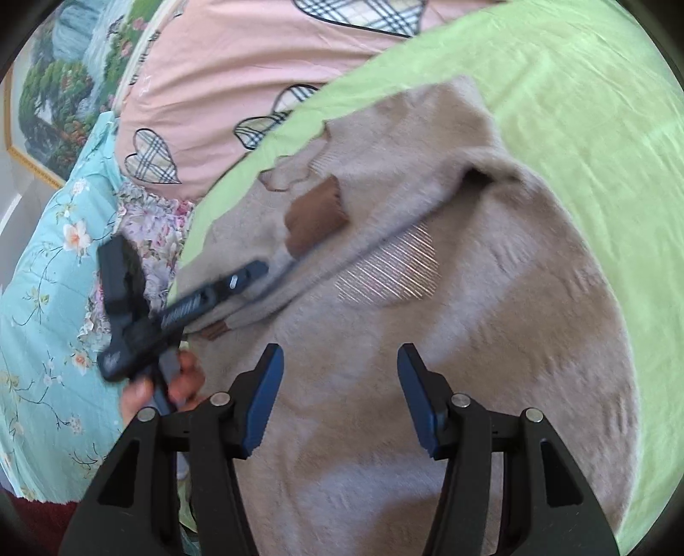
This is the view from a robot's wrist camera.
[request] Let me know the depth of pixel (x=394, y=298). Tell me briefly.
[reply] Roughly 7.3 inches.
[request] Pixel (x=195, y=309) closer than pixel (x=404, y=502)? Yes or no?
[reply] No.
[request] Checking: how far is pixel (x=354, y=466) from my camera right now? Tell me briefly.
[reply] It's about 5.1 inches away.
[request] checking depth order, pixel (x=154, y=248) or pixel (x=264, y=299) nearer the camera? Tell me briefly.
[reply] It's pixel (x=264, y=299).
[request] Say the depth of pixel (x=255, y=425). Tell me briefly.
[reply] I'd estimate 3.0 inches.
[request] Distance from pixel (x=404, y=502) to pixel (x=264, y=299)? Tell me briefly.
[reply] Straight line: 8.7 inches.
